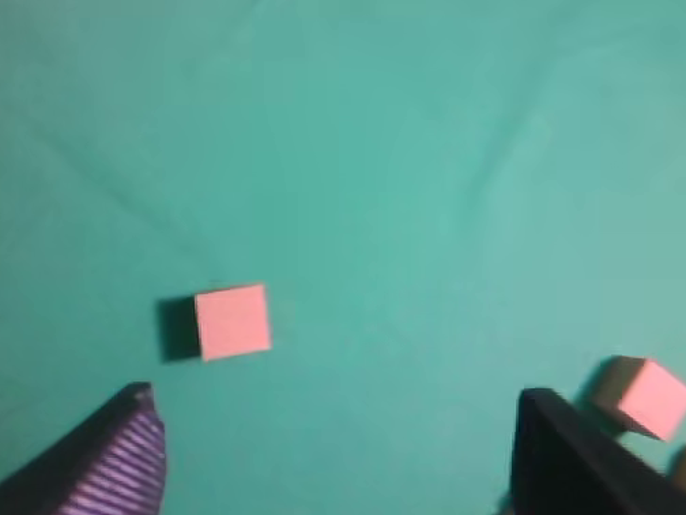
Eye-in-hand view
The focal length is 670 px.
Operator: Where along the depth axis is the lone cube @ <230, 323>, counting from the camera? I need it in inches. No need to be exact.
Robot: 12 inches
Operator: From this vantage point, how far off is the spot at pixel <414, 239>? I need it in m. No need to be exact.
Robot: 0.37 meters
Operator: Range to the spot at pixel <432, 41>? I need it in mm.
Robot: 375 millimeters
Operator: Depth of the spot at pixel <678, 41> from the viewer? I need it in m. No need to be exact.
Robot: 0.40 meters
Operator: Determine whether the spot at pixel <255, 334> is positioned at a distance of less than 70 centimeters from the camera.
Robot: yes
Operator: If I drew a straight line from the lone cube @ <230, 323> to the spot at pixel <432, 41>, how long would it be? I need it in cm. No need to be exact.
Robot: 19 centimeters
